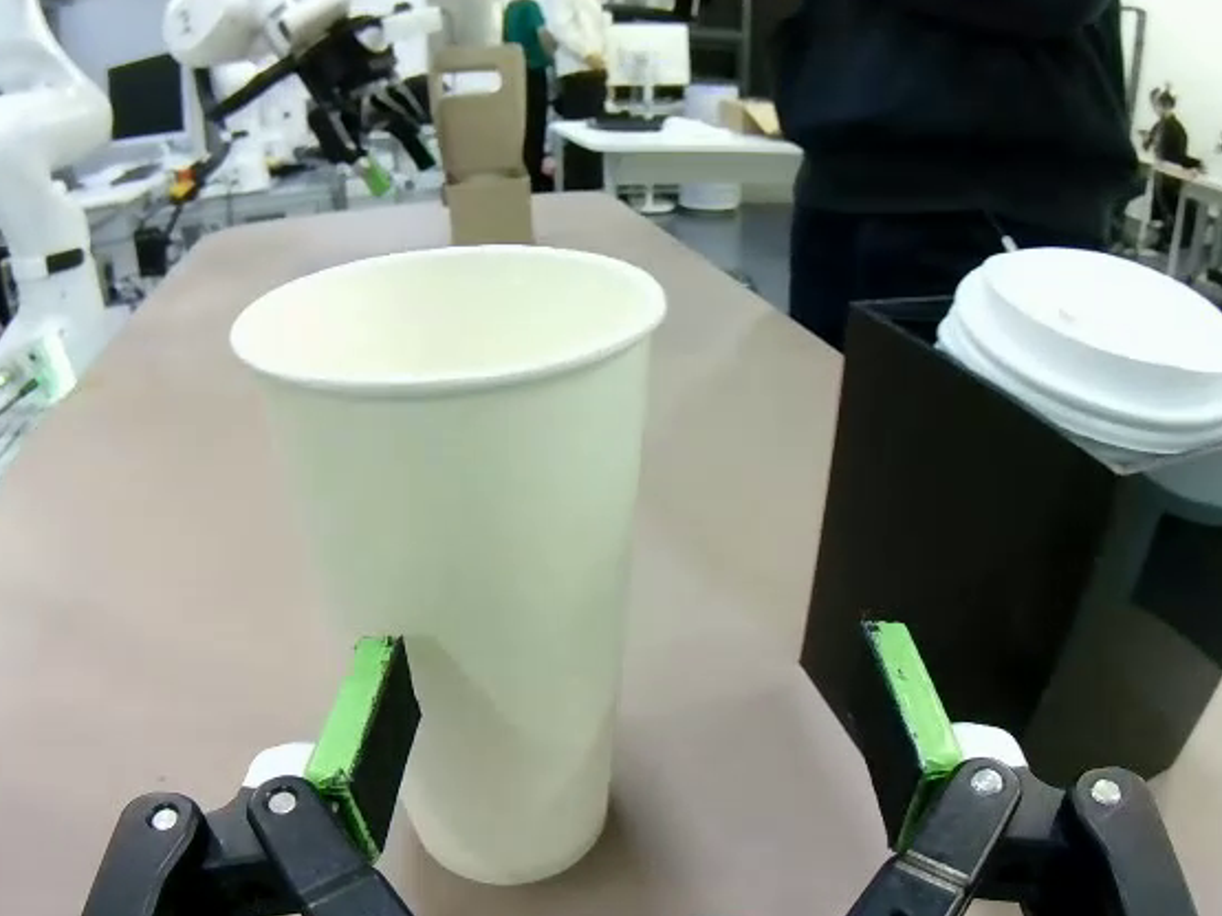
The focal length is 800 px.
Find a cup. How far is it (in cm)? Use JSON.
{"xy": [459, 540], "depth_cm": 13.9}
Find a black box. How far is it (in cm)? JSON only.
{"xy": [976, 540], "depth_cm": 18.5}
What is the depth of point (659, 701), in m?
0.279
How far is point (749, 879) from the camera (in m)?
0.211
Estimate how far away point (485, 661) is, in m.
0.156
